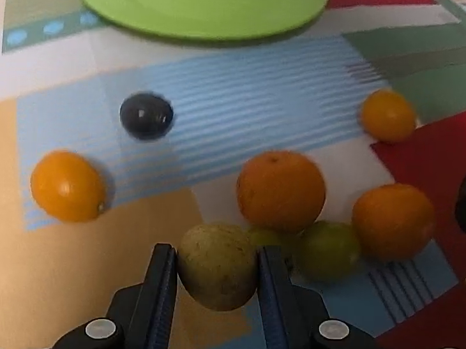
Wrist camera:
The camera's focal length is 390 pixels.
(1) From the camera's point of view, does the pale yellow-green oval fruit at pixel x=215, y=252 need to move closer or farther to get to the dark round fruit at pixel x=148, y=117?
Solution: farther
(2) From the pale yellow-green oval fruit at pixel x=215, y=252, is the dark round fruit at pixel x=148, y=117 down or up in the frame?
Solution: up
